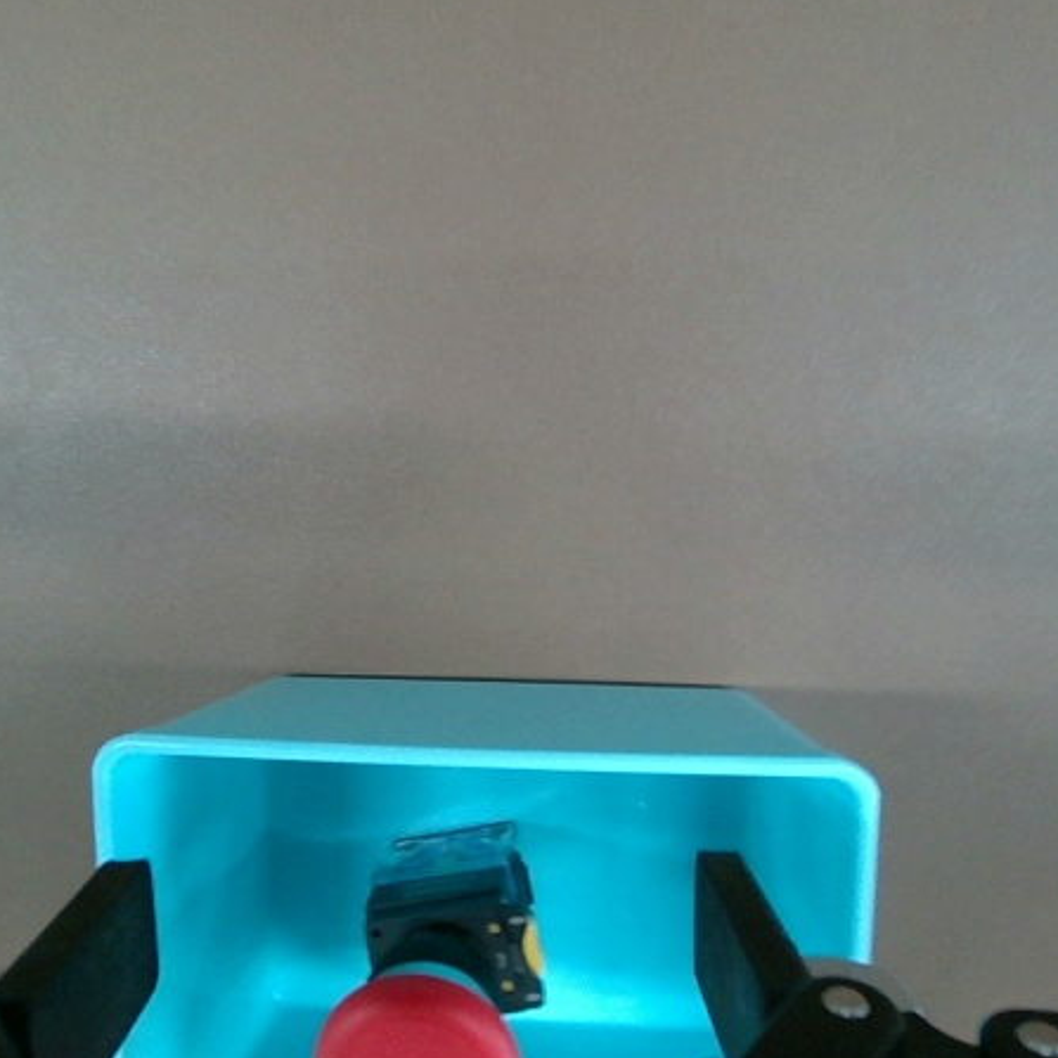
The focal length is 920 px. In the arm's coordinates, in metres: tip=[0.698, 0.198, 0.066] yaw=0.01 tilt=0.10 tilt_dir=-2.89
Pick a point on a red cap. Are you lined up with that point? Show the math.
Red cap: at (415, 1042)
Where the gripper would land: (476, 740)
Error right in the image ~ -0.002 m
Error up in the image ~ -0.026 m
Image right, in the arm's axes = (cos(yaw), sin(yaw)) = (cos(0.01), sin(0.01)) = (1.000, 0.010)
Image up, in the arm's axes = (-sin(yaw), cos(yaw)) = (-0.010, 1.000)
Move = error right * image right + error up * image up = -0.002 * (1.000, 0.010) + (-0.026) * (-0.010, 1.000) = (-0.002, -0.026) m
New position = tip + move = (0.698, 0.198) + (-0.002, -0.026) = (0.696, 0.172) m
Length of the move = sqrt((-0.002)**2 + (-0.026)**2) = 0.026 m
Lined up (within 0.02 m)? 0.026 >= 0.02, so no
